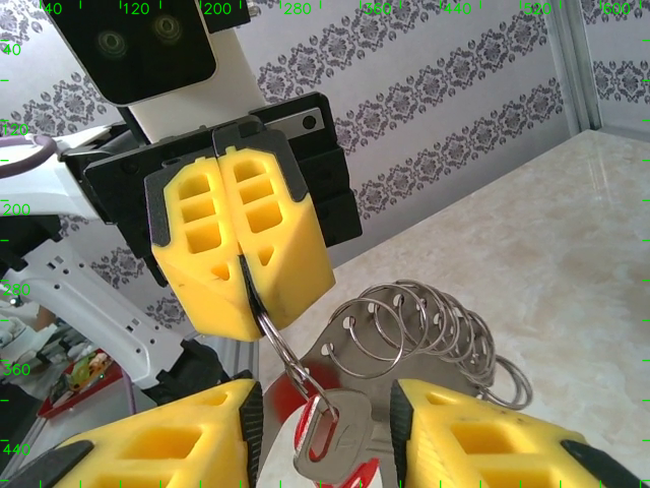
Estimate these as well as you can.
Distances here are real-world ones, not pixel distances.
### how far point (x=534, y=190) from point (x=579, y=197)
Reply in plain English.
My estimate is 7.9 cm.

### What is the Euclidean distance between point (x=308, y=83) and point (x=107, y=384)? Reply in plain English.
Roughly 74.3 cm in a straight line.

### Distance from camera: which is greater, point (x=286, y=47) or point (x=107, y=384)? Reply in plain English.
Point (x=107, y=384) sits farther back.

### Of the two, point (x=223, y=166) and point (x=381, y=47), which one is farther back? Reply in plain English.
The farther one is point (x=381, y=47).

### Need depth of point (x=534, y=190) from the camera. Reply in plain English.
65.9 cm.

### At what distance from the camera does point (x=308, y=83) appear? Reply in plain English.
Roughly 67.3 cm from the viewpoint.

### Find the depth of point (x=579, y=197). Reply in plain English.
Close to 58.9 cm.

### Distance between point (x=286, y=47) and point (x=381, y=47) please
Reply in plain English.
It comes to 15.9 cm.

